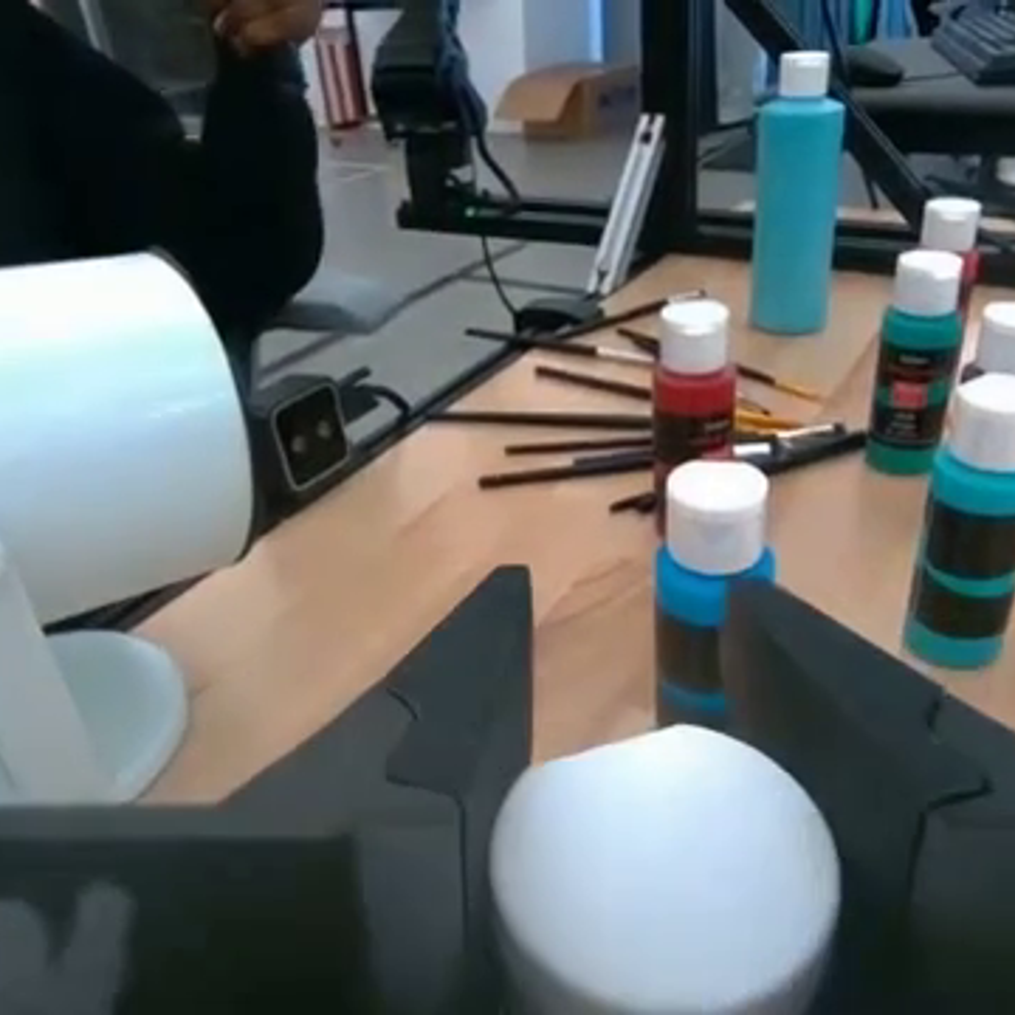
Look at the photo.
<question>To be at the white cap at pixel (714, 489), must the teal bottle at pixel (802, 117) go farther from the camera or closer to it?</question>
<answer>closer</answer>
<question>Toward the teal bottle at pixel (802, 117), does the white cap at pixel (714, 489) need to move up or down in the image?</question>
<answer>up</answer>
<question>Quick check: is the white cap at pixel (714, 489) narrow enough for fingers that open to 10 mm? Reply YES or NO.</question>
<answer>NO</answer>
